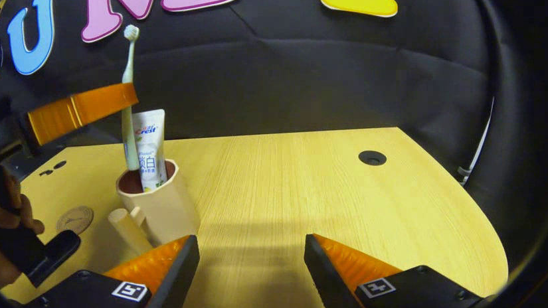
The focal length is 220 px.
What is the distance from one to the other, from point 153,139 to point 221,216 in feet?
0.473

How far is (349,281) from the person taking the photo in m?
0.084

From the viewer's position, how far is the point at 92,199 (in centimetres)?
29.4

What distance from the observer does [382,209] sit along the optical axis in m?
0.250

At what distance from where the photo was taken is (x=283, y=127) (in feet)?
1.592

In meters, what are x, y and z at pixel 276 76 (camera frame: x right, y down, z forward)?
(0.008, -0.172, 0.395)

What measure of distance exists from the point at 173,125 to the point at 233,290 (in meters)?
0.441

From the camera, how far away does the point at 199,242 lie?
226 mm

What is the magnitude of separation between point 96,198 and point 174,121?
10.82 inches

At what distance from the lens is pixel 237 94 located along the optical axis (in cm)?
42.1

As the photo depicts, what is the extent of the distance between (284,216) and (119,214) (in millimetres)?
190

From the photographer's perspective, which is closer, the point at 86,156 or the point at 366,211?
the point at 366,211

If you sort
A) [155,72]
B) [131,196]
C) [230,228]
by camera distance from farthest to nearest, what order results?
1. [155,72]
2. [230,228]
3. [131,196]

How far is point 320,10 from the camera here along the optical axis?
302 mm

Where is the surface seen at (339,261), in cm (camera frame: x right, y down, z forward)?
(4.0, 7.0, 10.6)

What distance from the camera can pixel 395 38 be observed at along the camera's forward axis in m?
0.328

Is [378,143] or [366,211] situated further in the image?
[378,143]

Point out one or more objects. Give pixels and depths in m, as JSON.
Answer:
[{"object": "toothpaste", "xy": [150, 149], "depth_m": 0.197}, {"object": "cup", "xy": [157, 208], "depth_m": 0.185}]
